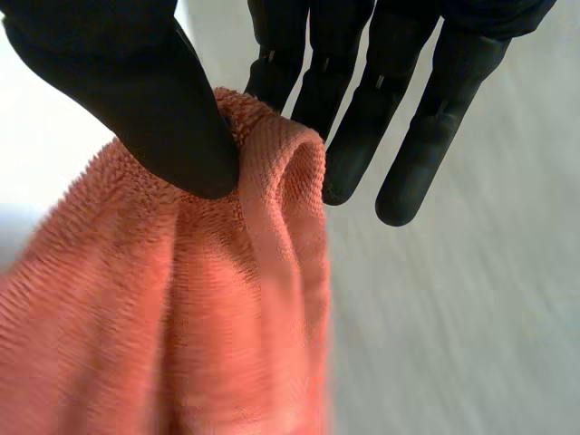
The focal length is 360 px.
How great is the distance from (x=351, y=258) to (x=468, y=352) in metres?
0.217

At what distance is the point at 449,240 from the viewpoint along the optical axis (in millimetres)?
539

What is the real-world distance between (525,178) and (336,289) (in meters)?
0.325

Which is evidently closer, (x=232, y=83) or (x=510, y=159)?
(x=510, y=159)

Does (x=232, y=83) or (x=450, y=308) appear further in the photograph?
(x=232, y=83)

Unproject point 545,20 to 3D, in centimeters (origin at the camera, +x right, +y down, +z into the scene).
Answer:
(38.5, -29.0, 52.8)

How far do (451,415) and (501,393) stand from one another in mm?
77

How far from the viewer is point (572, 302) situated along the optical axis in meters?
0.490

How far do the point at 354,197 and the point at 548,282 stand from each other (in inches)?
11.80

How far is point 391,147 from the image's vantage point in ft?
1.881

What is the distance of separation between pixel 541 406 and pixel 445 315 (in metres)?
0.167

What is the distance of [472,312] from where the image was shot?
0.523 metres

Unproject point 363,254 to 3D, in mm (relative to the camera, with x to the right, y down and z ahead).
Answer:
(123, 63, 573)

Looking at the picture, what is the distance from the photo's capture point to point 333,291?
581 millimetres

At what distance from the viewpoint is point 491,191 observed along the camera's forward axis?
0.528 metres

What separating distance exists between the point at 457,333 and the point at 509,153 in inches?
10.99

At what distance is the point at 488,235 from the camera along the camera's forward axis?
0.525 meters

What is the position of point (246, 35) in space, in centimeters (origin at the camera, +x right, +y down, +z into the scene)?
(-7.6, -33.3, 66.1)

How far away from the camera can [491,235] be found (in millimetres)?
524

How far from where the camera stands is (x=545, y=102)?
1.698 ft
